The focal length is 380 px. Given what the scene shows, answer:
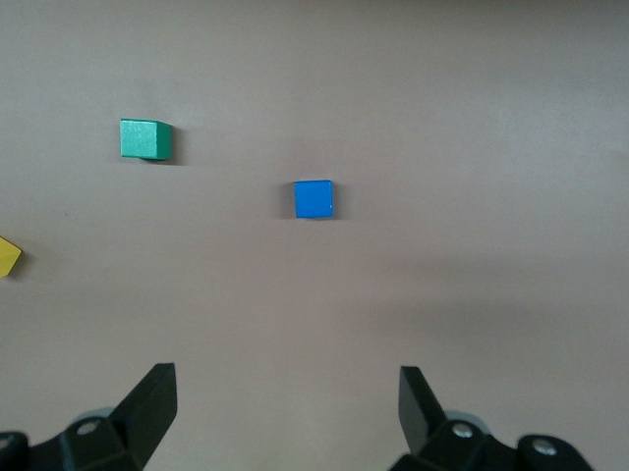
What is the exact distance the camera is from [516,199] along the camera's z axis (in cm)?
56.5

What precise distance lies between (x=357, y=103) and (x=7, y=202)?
1.766ft

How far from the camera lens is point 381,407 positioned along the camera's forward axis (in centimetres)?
62.2

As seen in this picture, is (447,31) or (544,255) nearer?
(447,31)

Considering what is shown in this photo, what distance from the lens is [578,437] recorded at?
632 mm

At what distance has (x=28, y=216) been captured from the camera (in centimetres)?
56.6

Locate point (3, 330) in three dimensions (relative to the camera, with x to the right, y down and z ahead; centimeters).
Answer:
(-49.6, 14.8, 59.7)

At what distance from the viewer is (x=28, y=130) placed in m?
0.55

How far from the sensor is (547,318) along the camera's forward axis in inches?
23.51

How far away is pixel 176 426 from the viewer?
62.7cm

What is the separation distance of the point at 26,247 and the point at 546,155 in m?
0.79

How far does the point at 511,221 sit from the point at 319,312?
0.32 m

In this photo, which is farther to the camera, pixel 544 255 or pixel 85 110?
pixel 544 255

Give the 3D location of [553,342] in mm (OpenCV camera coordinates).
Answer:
(380, 170, 604)

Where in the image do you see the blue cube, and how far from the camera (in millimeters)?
(314,199), 513 millimeters

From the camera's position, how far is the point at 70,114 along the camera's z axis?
0.54m

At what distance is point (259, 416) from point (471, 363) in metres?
0.35
